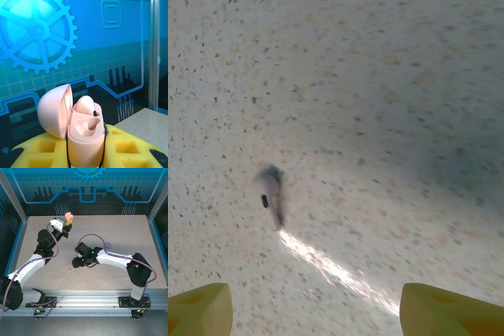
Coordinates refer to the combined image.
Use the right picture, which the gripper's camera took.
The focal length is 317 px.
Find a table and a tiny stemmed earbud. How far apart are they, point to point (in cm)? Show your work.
Table: at (439, 82), depth ≈ 14.7 cm
Tiny stemmed earbud: at (270, 192), depth ≈ 17.6 cm
Offset in the image plane ≈ 9.7 cm
Depth offset = 17.6 - 14.7 = 2.9 cm
Distance = √(offset in the image plane² + depth offset²) = √(9.7² + 2.9²) = 10.1 cm
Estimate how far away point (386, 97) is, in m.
0.156
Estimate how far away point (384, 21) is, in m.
0.154
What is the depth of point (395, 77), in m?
0.154
